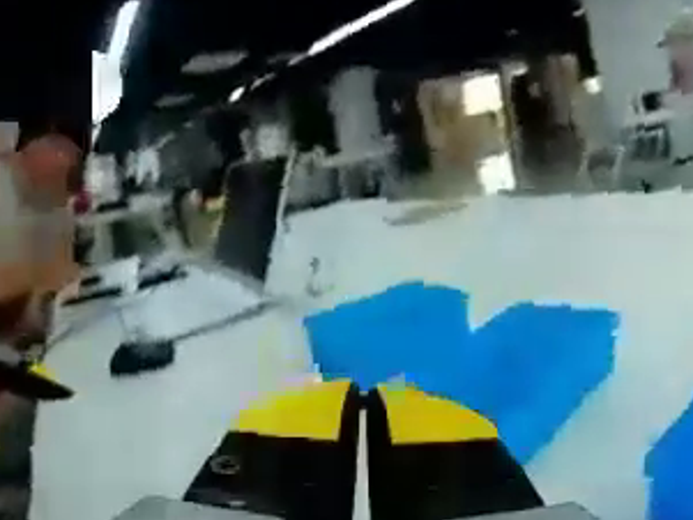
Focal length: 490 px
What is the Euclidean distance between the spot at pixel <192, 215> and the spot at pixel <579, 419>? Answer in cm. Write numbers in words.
one hundred thirty-four centimetres
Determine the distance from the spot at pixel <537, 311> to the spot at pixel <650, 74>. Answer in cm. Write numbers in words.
three hundred seventy-three centimetres
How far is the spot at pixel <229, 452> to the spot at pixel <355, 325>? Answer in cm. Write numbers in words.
fifty centimetres
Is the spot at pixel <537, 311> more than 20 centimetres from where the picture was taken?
yes
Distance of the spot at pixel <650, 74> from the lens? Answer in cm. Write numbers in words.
three hundred nine centimetres
